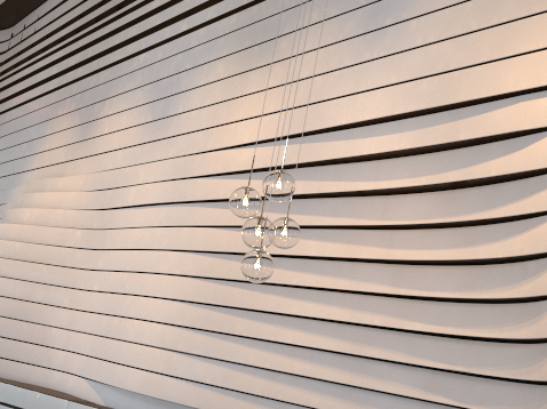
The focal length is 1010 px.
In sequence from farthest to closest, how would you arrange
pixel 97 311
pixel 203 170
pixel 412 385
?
pixel 97 311
pixel 203 170
pixel 412 385

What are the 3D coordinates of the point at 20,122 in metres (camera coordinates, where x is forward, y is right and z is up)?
(11.66, -2.97, 0.96)

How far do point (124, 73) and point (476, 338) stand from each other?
4.78 m

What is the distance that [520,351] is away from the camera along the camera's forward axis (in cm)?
490

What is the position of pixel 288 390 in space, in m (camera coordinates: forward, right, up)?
(6.38, 0.09, -1.17)

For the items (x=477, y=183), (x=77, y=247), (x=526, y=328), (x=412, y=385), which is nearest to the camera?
(x=526, y=328)

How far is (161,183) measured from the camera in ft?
25.4

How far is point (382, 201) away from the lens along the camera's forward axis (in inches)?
225

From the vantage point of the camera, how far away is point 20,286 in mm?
9000

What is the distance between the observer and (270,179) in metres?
5.11

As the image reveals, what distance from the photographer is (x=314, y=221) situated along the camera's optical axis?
6.15 metres

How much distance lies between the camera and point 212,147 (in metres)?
7.17

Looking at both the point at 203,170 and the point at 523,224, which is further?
the point at 203,170

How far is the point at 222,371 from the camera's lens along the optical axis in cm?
679

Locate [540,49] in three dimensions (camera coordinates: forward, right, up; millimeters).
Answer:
(4638, 1184, 690)

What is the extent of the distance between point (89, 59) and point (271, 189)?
218 inches

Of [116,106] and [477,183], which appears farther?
[116,106]

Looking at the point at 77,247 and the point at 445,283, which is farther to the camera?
the point at 77,247

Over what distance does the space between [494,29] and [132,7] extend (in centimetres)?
522

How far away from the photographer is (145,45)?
28.8 ft

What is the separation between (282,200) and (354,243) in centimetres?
91

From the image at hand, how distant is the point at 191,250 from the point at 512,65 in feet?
10.4

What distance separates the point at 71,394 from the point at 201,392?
187cm
